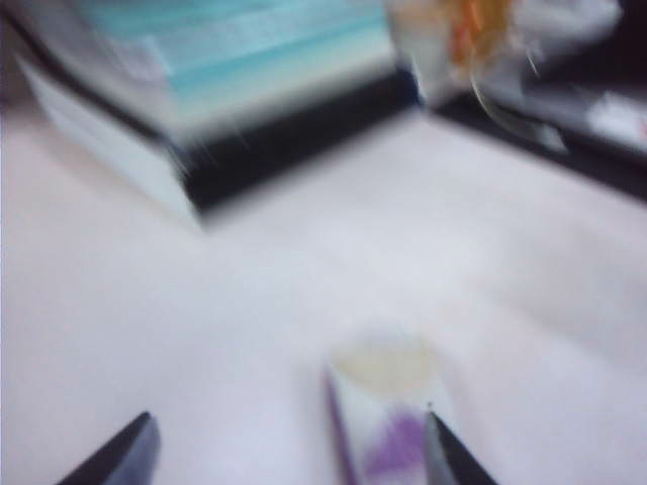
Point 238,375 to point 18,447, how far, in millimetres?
94 millimetres
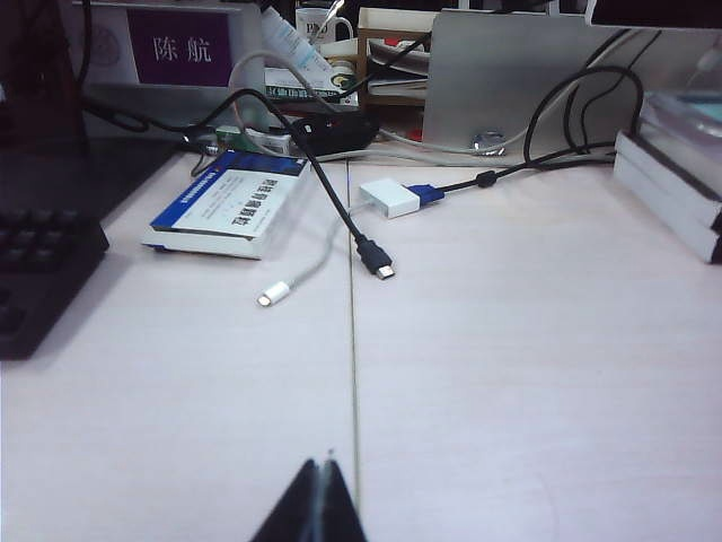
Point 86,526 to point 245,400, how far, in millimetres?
99 millimetres
